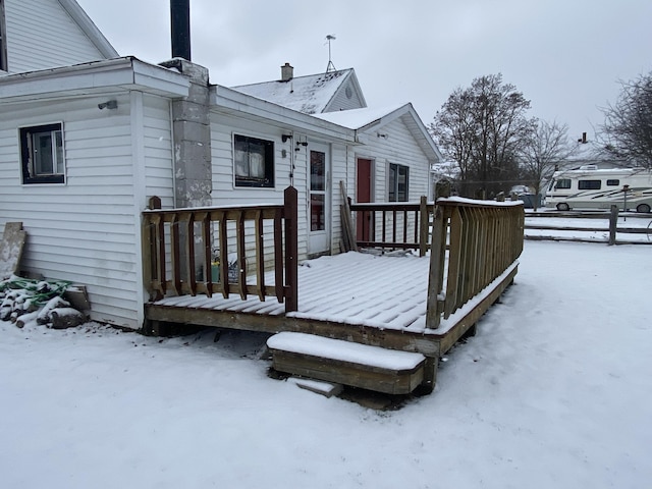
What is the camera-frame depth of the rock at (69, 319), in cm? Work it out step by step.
Edges: (49, 319), (85, 317)
Physical size across the line of sight ≈ 38.1 cm
Size in the image = √((85 - 49)² + (319 - 317)²) = 36 px
Focal length ≈ 440 px
Depth = focal length × physical size / size in the image = 440 × 38.1 / 36 = 465.7 cm
